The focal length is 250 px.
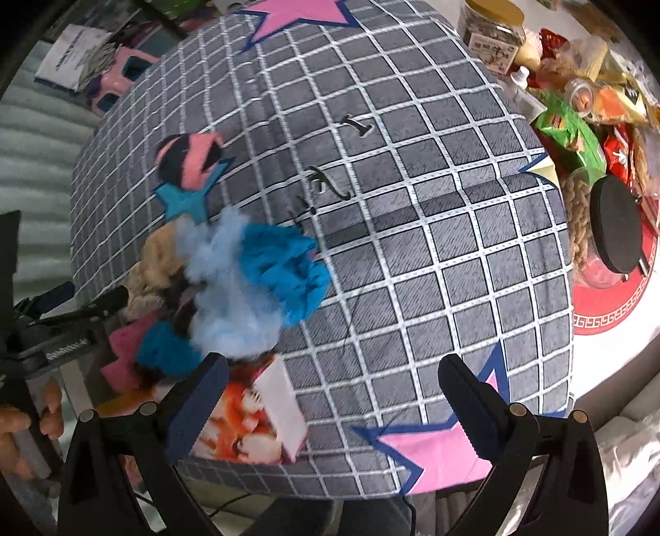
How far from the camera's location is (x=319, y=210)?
0.714ft

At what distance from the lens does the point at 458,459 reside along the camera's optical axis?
7.85 inches

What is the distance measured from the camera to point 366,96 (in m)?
0.199

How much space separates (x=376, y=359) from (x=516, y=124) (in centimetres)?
26.9

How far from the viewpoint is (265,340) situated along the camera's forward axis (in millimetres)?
180

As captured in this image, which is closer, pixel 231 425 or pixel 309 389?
pixel 231 425

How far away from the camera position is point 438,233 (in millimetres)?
197

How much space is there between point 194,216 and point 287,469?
317 millimetres

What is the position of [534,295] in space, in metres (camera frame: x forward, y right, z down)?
(0.180, 0.185, 0.012)

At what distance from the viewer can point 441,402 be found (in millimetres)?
206

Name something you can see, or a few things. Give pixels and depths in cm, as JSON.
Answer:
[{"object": "printed box", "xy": [247, 417], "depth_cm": 17.7}, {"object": "pink-and-black roll", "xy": [189, 158], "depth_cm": 20.7}]

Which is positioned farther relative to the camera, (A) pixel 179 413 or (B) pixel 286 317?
(B) pixel 286 317

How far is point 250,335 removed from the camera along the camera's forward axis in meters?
0.174

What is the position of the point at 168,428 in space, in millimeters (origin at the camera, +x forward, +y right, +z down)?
(57, -51, 46)

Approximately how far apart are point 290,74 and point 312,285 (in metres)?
0.238

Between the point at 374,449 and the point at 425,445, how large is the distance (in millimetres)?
54

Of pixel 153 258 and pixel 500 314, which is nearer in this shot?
pixel 500 314

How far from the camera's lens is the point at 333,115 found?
208mm
